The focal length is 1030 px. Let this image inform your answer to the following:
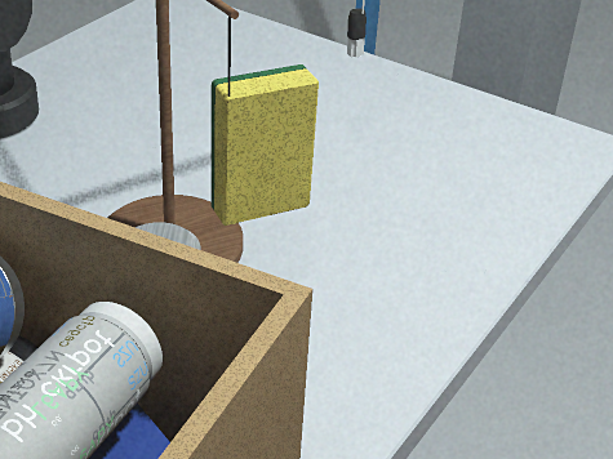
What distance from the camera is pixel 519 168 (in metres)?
0.974

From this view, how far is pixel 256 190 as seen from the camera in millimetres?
695

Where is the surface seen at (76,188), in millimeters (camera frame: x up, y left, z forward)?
(36, 204, 910)

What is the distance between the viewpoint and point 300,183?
0.709 metres

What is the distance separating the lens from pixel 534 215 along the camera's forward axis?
0.914 m

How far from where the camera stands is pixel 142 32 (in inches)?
45.60

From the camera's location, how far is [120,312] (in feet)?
1.907

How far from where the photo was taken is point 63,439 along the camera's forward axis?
20.35 inches

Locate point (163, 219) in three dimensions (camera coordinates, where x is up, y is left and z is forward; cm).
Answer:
(0.8, 11.9, 85.7)

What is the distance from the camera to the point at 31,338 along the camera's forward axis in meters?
0.673

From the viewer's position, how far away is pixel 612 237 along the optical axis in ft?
7.482
